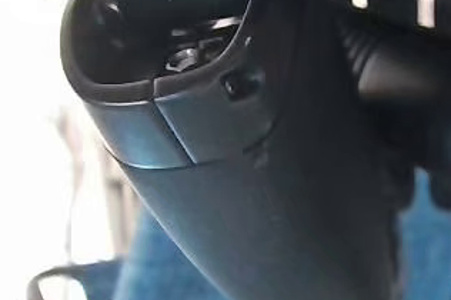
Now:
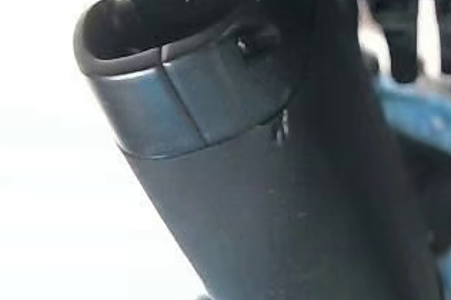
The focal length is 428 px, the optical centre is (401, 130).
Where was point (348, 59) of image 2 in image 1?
on the gripper
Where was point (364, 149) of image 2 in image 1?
on the gripper
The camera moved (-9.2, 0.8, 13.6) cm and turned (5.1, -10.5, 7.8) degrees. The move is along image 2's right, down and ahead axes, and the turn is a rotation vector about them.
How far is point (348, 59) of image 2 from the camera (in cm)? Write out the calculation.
Same point in image 1: it moves with the camera, so can't triangulate
Estimated depth ≈ 7.4 cm
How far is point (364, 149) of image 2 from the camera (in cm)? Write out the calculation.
Same point in image 1: it moves with the camera, so can't triangulate
Estimated depth ≈ 7.6 cm
